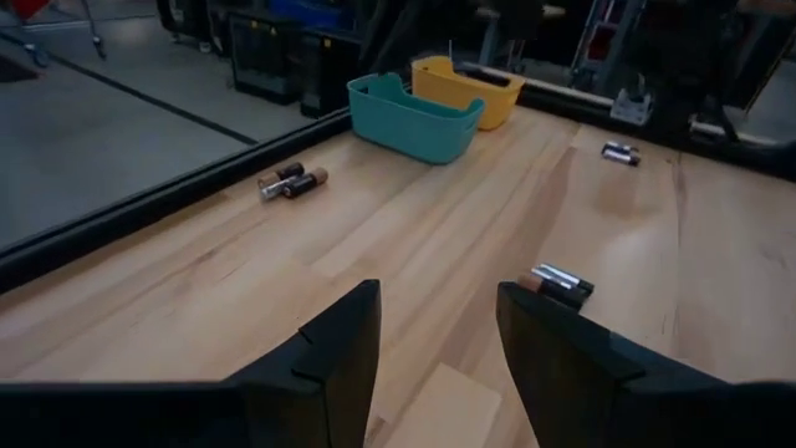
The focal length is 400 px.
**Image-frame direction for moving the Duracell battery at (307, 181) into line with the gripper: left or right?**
Right

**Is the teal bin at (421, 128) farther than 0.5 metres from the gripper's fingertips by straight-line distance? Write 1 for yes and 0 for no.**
0

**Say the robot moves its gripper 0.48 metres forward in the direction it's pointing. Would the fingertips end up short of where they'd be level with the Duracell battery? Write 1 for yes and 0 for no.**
0

